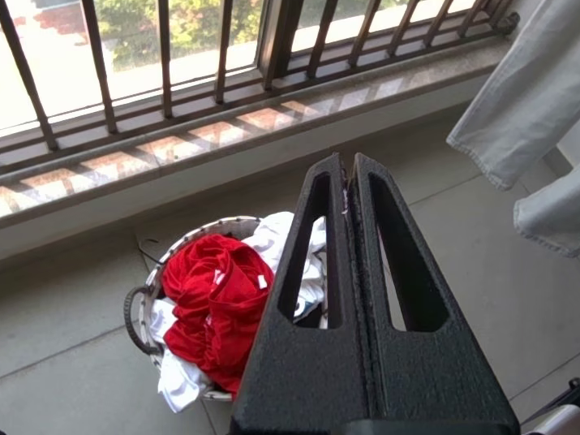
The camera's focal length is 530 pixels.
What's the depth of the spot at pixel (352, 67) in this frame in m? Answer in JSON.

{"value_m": 1.42}

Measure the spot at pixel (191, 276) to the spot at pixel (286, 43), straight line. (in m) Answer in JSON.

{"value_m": 0.61}

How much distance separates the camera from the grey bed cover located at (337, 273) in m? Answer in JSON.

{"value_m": null}

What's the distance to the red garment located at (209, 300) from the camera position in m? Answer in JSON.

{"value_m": 0.95}

